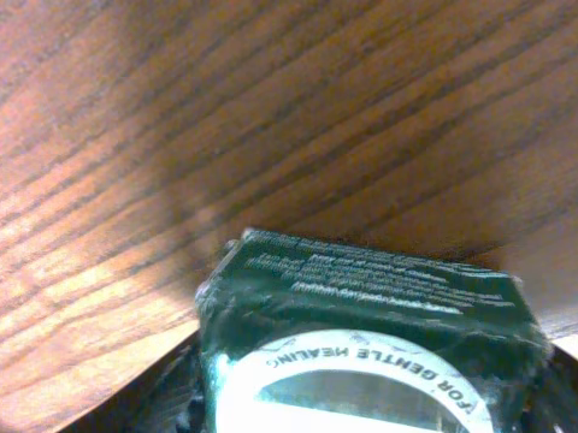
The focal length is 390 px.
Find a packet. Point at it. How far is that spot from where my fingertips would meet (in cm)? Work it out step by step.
Where the fingertips would meet: at (344, 358), depth ≈ 9.5 cm
Packet: at (361, 338), depth ≈ 6.4 cm
Ahead = object depth - fingertip depth = 6.4 - 9.5 = -3.1 cm
Right of the fingertips ≈ 0.3 cm
Down from the fingertips ≈ -1.5 cm
Distance = √(ahead² + right² + down²) = √((-3.1)² + 0.3² + (-1.5)²) = 3.5 cm
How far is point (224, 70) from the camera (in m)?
0.077
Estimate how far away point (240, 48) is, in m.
0.075
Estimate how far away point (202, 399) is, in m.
0.075
